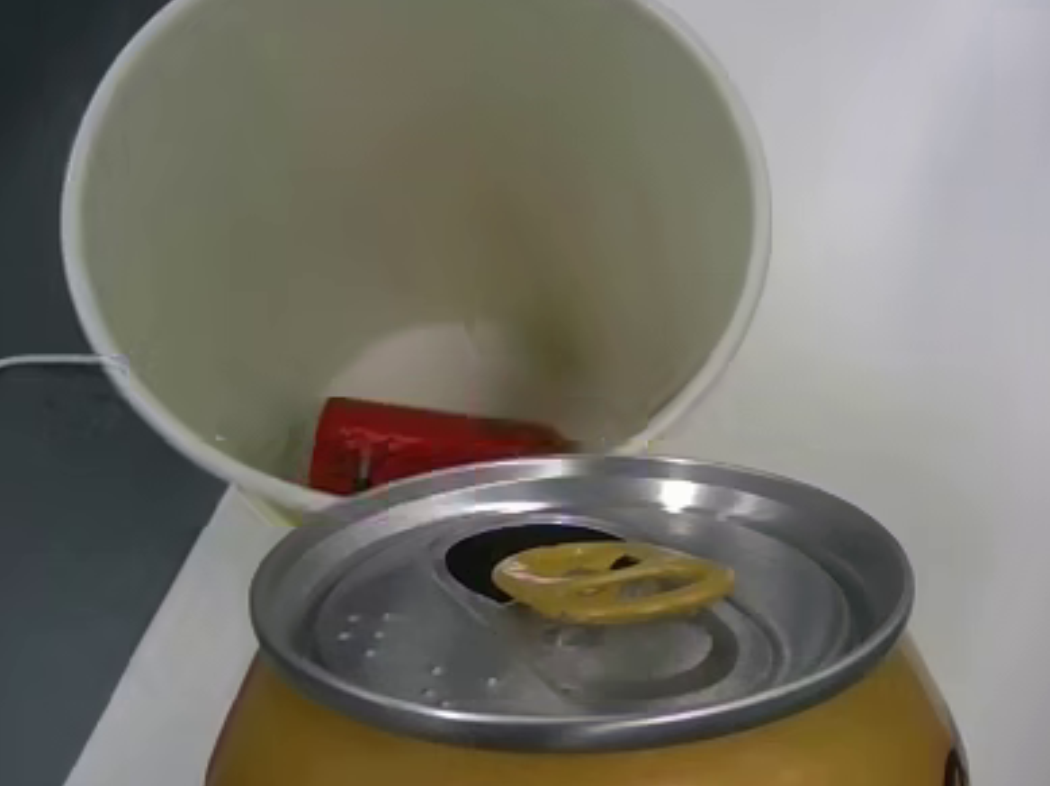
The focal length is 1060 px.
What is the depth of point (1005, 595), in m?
0.538
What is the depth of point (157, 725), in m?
0.486
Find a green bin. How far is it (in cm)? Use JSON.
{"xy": [673, 98], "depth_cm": 35.1}
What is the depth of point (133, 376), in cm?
28.7
